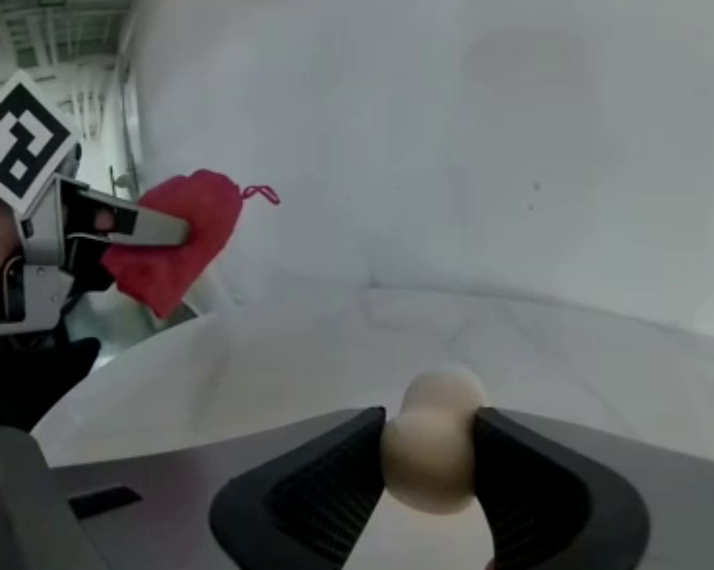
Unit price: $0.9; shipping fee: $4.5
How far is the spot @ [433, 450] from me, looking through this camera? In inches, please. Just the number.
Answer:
3.7
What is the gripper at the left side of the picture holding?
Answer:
A red cloth pouch with a loop
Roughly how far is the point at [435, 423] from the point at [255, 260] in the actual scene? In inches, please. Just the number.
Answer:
33.1
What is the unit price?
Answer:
$0.9
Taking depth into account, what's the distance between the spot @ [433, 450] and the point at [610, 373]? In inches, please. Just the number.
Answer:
8.9
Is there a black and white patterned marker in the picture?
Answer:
Yes, there is a black and white patterned marker.
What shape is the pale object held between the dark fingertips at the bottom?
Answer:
Rounded, like two joined balls
